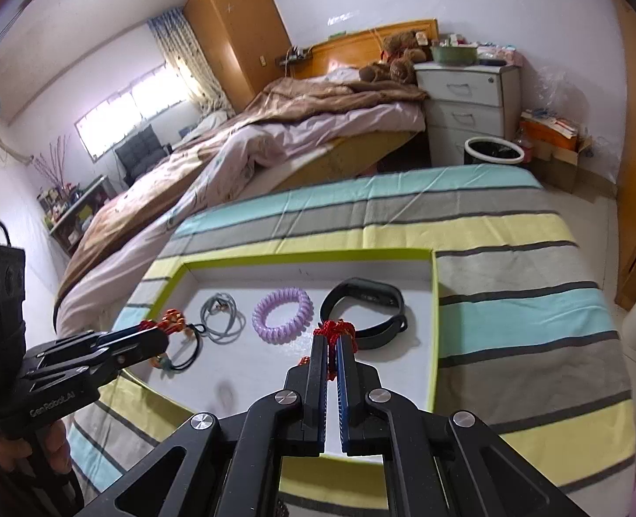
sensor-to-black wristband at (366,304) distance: 21.0 cm
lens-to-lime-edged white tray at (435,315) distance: 15.2 cm
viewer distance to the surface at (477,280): 19.1 cm
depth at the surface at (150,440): 17.1 cm
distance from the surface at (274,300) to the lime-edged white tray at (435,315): 14.3 cm
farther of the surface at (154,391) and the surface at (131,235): the surface at (131,235)
